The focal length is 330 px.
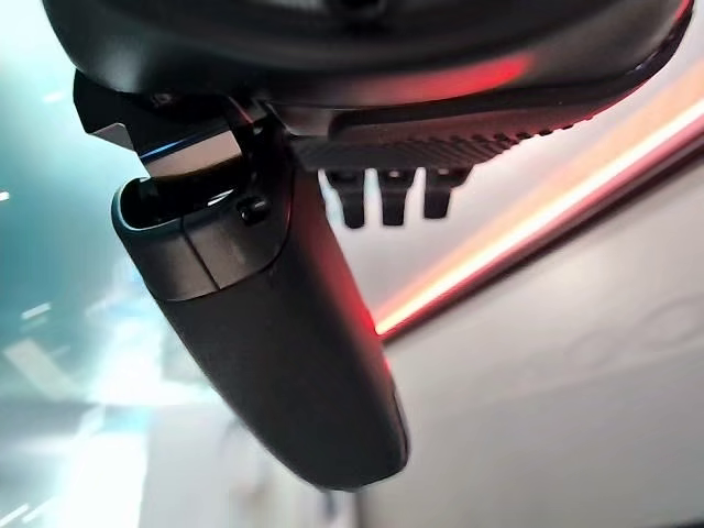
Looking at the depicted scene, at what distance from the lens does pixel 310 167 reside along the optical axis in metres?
0.070

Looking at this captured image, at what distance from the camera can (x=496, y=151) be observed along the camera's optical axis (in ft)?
0.215

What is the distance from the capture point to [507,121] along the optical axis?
0.058 metres

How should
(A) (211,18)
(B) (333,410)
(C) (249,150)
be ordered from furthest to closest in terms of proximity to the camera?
(B) (333,410) → (C) (249,150) → (A) (211,18)

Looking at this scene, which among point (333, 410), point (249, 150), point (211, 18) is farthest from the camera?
point (333, 410)

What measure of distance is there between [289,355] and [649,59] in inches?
3.52

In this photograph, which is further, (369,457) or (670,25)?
(369,457)

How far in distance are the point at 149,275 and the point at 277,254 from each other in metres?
0.025

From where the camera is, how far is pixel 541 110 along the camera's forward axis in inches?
2.24

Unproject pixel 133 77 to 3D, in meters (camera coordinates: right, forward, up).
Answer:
(-0.034, 0.051, 0.031)

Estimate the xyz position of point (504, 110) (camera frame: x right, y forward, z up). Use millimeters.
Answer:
(27, 57, 28)

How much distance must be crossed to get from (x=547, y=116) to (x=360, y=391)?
0.076 metres

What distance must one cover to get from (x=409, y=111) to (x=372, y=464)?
0.332 feet

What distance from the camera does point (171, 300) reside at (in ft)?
0.224

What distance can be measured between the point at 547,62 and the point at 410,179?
0.171 feet

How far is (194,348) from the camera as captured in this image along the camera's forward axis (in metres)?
0.077

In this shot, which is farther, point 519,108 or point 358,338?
point 358,338

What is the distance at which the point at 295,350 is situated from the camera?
8.1cm

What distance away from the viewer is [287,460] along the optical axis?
0.333 ft

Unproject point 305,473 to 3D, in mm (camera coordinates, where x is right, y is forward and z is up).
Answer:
(-14, 105, -63)

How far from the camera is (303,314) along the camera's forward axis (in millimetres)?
77

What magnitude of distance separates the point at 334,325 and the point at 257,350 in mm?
20

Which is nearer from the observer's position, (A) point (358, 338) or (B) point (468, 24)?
(B) point (468, 24)
